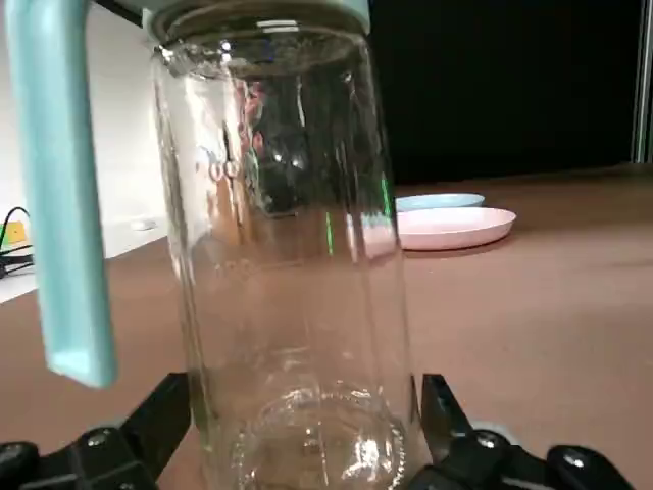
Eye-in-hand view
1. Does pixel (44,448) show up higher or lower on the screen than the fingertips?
lower
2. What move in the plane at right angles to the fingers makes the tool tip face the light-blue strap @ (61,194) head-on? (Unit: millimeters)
left 40 and up 71
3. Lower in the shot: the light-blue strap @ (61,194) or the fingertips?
the fingertips
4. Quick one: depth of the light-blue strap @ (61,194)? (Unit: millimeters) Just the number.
72
